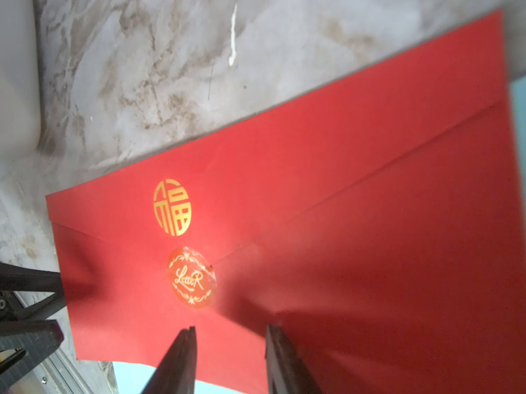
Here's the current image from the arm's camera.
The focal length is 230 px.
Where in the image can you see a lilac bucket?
Not in the image

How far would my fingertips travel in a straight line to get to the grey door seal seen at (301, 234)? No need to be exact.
Not visible

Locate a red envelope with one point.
(354, 216)

